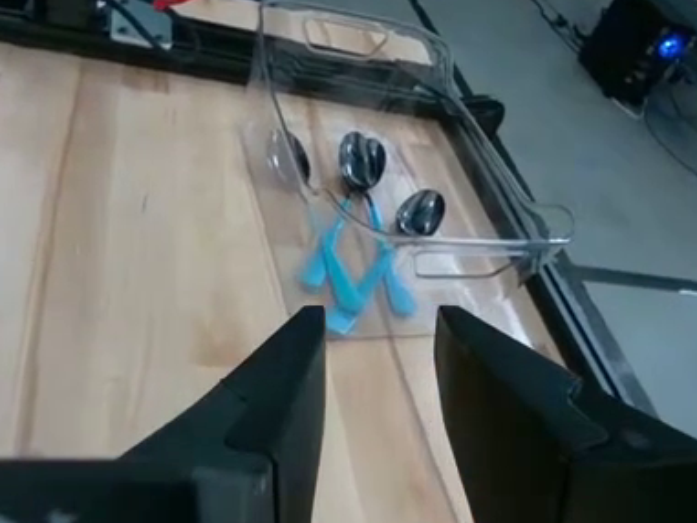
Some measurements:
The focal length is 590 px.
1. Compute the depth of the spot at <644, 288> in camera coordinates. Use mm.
2119 millimeters
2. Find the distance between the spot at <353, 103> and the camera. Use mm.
587 millimeters
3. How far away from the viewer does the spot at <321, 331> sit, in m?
0.095 meters
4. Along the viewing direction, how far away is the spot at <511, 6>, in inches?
152.8 inches
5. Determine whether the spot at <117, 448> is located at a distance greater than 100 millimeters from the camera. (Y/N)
Y
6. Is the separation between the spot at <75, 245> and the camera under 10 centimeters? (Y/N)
N
